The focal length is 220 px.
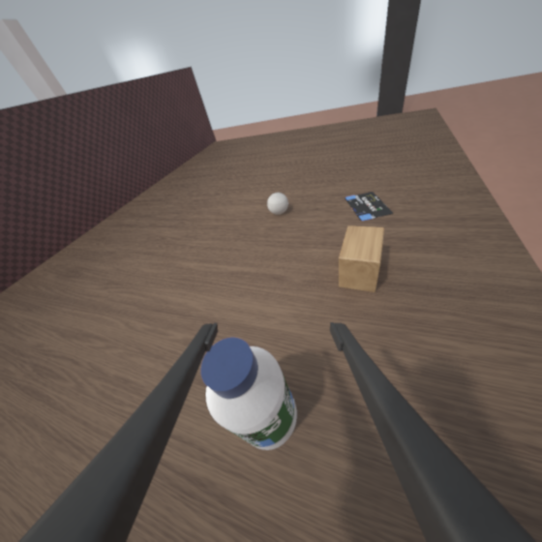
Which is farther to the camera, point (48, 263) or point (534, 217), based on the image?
point (534, 217)

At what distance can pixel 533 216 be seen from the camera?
44.87 inches

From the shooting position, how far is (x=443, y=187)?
0.386 metres

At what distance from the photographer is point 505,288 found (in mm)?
233

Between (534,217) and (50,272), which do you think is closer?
(50,272)

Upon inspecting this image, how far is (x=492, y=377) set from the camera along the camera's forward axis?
7.15 inches

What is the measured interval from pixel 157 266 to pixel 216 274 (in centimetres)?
12.7

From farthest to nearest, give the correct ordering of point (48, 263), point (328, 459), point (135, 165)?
point (135, 165)
point (48, 263)
point (328, 459)

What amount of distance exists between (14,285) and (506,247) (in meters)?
0.836

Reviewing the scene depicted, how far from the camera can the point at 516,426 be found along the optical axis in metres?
0.159

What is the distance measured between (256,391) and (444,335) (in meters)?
0.195

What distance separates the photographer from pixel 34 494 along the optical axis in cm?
19.0

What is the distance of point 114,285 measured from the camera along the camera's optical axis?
0.382 metres

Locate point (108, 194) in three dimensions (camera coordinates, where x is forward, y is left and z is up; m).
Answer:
(0.612, 0.447, 0.212)

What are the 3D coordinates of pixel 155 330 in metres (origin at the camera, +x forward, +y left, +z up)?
(0.291, 0.152, -0.078)

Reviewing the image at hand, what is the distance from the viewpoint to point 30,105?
457 mm

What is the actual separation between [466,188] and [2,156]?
85.2 centimetres
